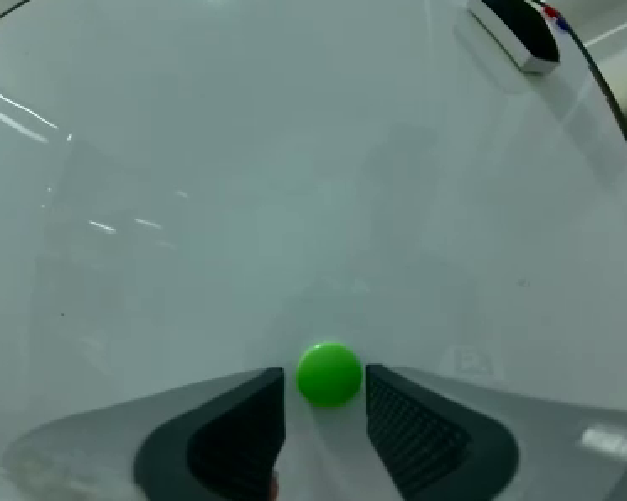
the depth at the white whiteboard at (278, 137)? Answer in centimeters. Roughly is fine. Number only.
14
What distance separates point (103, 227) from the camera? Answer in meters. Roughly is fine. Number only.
0.12
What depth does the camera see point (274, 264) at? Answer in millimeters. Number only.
123
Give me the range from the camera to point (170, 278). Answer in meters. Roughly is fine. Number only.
0.12
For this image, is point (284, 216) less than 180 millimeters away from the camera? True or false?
true
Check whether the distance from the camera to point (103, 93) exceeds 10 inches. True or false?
false
